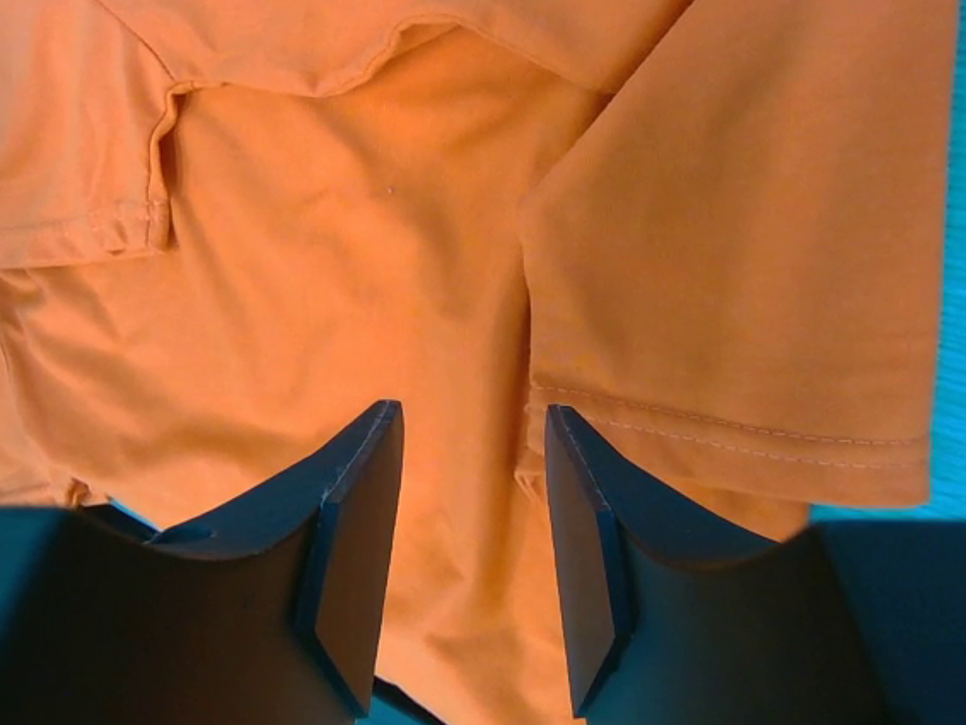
1. how far forward along the tool axis is the orange cloth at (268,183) relative to the finger tips
[centimeters] Number only.
11.6
2. Please say whether the orange cloth lies to the right of the robot's hand.
nope
